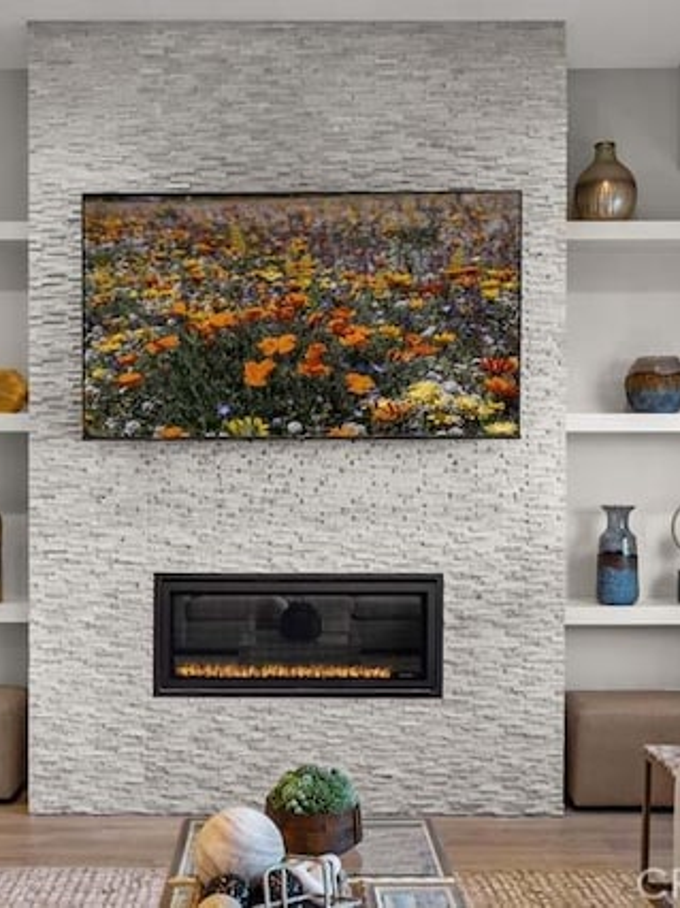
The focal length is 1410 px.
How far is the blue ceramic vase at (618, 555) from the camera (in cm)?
530.5
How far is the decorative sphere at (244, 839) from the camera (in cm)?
272.5
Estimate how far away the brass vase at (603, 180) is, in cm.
527.0
